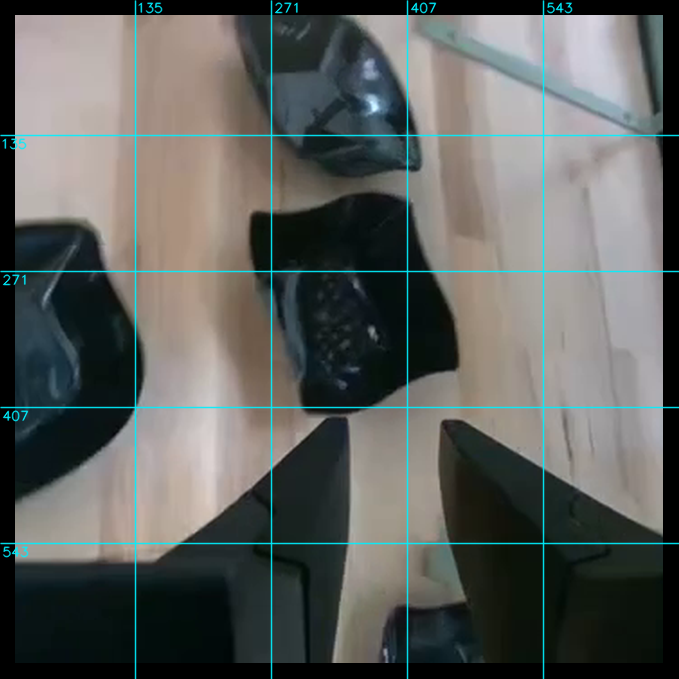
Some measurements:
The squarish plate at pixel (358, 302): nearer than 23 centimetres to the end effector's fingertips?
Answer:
yep
